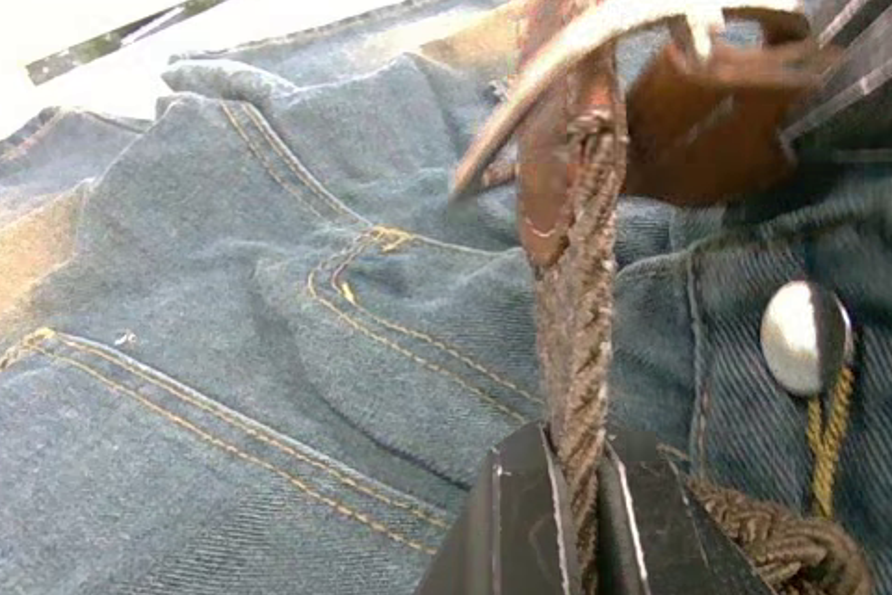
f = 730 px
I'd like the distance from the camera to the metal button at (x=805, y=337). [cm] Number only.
11.4
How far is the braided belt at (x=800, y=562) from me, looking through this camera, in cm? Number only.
9.8
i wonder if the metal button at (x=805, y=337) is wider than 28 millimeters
no
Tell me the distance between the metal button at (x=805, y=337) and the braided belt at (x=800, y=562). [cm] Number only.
3.6
